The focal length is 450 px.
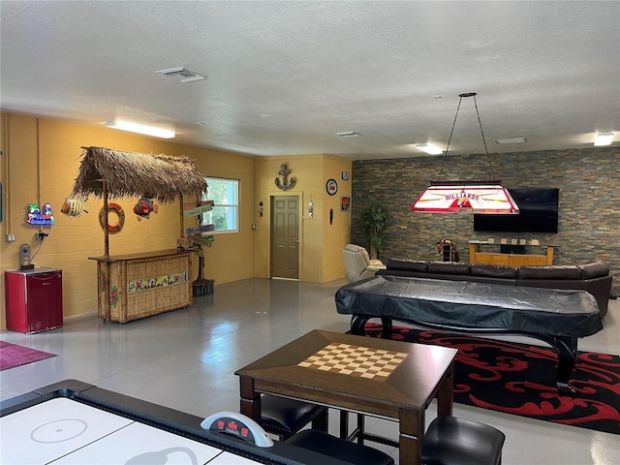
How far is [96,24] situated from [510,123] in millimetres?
5411

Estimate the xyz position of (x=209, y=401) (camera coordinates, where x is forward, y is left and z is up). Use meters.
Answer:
(3.70, 0.83, -1.40)

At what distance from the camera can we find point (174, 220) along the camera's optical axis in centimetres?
839

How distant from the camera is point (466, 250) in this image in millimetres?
10125

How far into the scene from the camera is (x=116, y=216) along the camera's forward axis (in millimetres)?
7215

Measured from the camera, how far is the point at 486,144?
841 cm

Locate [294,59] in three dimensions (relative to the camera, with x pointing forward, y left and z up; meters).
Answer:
(3.60, 0.13, 1.40)

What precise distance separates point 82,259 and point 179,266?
1418 millimetres

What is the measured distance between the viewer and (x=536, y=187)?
31.0 feet

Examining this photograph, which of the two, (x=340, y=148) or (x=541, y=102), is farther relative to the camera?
(x=340, y=148)

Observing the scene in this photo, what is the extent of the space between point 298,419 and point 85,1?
2697 millimetres

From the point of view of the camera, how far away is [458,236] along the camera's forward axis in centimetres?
1021

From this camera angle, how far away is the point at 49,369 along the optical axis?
4434 millimetres

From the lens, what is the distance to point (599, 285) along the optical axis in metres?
6.04

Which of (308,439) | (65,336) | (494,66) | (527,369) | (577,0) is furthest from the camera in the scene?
(65,336)

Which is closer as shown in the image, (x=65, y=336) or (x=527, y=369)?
(x=527, y=369)

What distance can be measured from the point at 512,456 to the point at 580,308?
1.60 meters

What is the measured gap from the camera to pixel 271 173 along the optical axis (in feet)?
34.1

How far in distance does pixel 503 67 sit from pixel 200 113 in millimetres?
3578

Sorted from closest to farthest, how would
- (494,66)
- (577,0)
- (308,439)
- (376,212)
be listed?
(308,439) < (577,0) < (494,66) < (376,212)

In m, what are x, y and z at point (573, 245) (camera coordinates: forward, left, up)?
(9.14, -5.41, -0.27)

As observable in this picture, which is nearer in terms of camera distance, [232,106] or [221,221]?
[232,106]

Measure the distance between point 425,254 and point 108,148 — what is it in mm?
7173
